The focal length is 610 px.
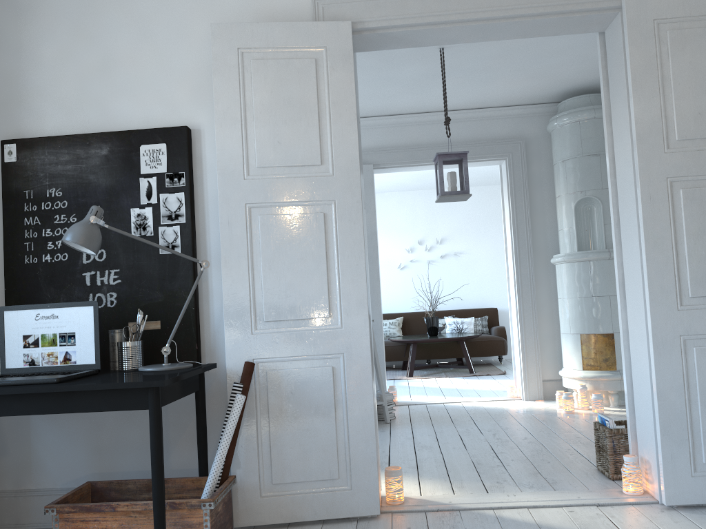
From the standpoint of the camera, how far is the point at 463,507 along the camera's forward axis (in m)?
2.88

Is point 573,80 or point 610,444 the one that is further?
point 573,80

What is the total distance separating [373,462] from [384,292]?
23.4ft

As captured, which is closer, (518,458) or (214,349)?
(214,349)

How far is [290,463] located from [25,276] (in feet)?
5.19

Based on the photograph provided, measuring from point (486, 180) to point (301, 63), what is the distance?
6.98 meters

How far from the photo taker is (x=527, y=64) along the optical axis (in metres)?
4.83

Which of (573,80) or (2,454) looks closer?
(2,454)

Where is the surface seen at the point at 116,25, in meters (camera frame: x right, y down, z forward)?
(-1.19, -1.26, 3.08)

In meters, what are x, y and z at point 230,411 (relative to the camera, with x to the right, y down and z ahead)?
(-0.52, 0.58, 2.62)

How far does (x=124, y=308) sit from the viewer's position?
295 cm

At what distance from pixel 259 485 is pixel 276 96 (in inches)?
70.8

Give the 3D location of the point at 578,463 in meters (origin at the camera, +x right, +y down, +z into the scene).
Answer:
(1.30, 1.09, 3.53)

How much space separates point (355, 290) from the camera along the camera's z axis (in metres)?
2.85

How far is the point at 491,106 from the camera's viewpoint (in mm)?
5835

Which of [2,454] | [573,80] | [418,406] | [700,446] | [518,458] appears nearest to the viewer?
[700,446]

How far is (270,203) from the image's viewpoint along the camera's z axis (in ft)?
9.33

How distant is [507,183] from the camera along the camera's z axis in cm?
591

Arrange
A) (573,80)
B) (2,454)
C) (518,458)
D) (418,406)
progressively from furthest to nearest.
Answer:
1. (418,406)
2. (573,80)
3. (518,458)
4. (2,454)

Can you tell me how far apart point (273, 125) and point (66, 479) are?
6.52 feet

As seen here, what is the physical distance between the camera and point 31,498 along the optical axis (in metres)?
2.98

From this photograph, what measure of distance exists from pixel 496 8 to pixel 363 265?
54.3 inches

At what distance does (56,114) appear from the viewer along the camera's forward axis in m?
3.08
